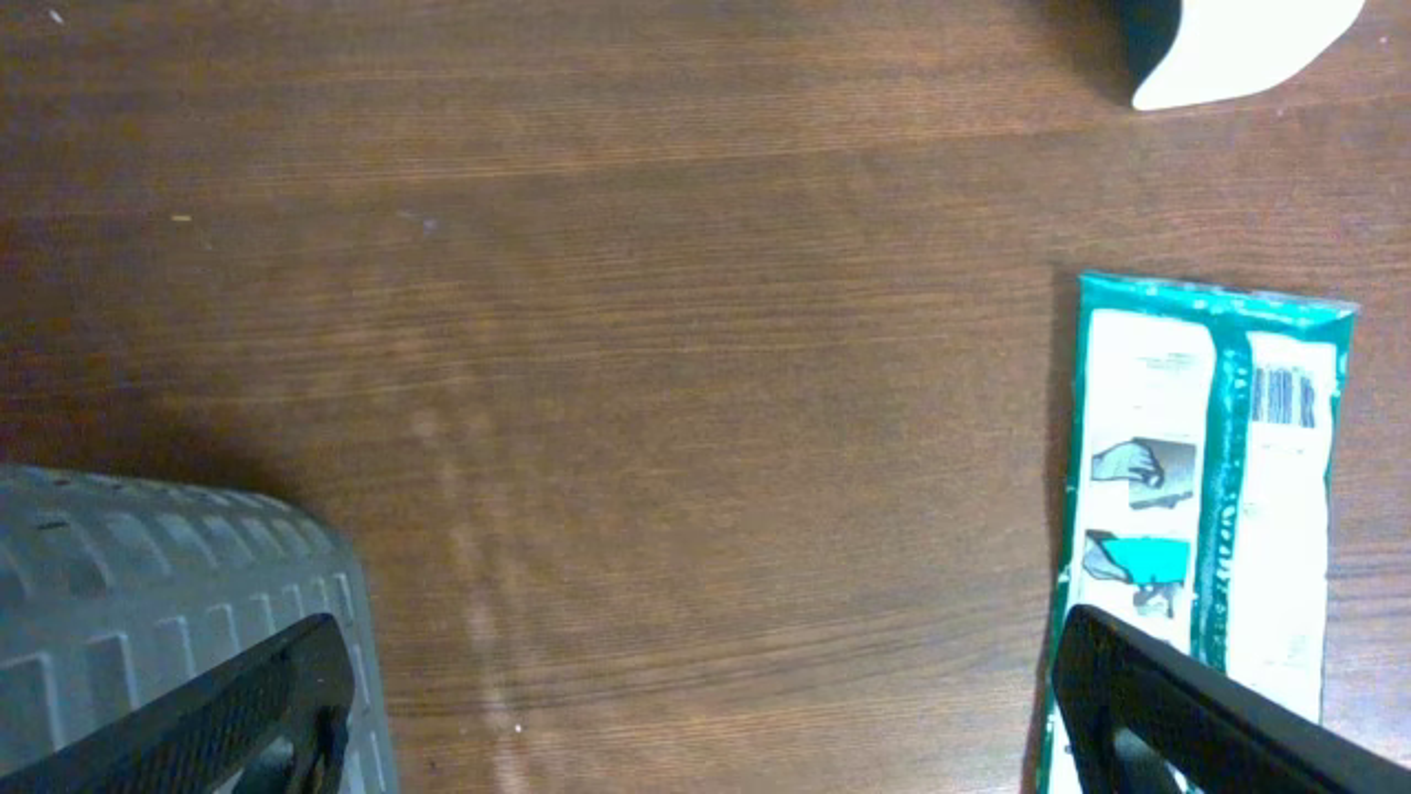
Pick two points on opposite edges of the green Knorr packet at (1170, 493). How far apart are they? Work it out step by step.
Real span ≈ 13.0 cm
Edges: (1068, 484), (1327, 508)
Span in pixels = √((1327 - 1068)² + (508 - 484)²) = 260 px
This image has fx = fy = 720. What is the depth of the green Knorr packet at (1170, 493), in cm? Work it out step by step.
Distance from the camera = focal length × real span / span in pixels = 720 × 13.0 / 260 = 36.0 cm
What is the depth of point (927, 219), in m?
0.38
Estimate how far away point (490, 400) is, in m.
0.36
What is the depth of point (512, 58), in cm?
38.0
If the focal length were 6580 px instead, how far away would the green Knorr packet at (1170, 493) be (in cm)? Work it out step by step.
Distance from the camera = focal length × real span / span in pixels = 6580 × 13.0 / 260 = 329.0 cm
